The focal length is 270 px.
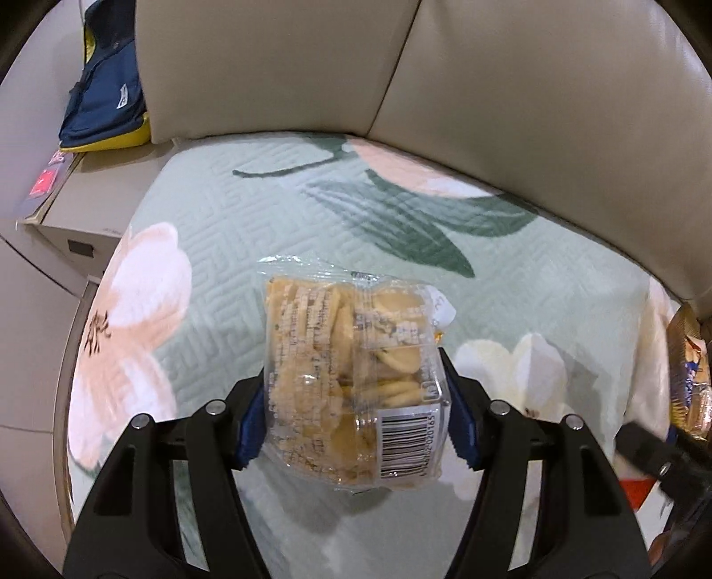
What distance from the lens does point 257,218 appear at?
19.4 centimetres

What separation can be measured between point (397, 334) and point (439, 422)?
1.38 inches

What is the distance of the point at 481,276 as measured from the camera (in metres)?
0.200

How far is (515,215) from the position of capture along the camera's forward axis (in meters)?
0.233

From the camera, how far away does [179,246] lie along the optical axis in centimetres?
17.5

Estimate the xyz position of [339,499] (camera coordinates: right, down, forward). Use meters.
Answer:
(-0.010, 0.118, 0.124)

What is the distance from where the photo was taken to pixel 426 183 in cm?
22.9

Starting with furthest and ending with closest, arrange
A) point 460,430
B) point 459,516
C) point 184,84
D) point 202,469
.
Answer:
1. point 184,84
2. point 459,516
3. point 460,430
4. point 202,469

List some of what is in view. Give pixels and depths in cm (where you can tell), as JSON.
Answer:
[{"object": "side cabinet", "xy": [80, 223]}, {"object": "green floral seat cover", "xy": [267, 214], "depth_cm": 19.7}]

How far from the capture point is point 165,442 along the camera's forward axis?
0.061 metres

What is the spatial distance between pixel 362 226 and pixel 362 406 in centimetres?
14.5

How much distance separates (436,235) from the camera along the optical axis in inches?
8.19

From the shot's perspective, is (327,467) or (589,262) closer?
(327,467)

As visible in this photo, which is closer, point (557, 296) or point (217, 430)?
point (217, 430)

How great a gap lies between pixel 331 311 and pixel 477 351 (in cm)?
12.3

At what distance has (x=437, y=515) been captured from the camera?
12.9 cm

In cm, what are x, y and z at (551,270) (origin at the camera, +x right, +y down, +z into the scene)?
(18.9, -2.1, 21.8)

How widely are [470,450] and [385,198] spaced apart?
0.633ft
